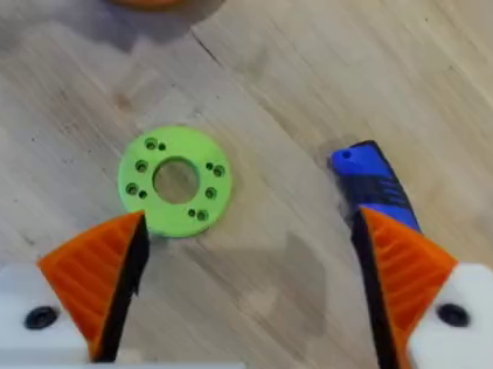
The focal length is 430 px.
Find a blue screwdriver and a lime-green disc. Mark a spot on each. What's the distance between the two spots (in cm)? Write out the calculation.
Blue screwdriver: at (375, 186), depth ≈ 35.3 cm
Lime-green disc: at (174, 185), depth ≈ 35.0 cm
Gap across the image ≈ 16.6 cm
Depth gap = 35.3 - 35.0 = 0.3 cm
Total distance = sqrt(gap across the image^2 + depth gap^2) = sqrt(16.6^2 + 0.3^2) = 16.6 cm
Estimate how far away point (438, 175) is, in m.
0.412
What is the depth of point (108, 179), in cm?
34.1
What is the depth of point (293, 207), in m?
0.376
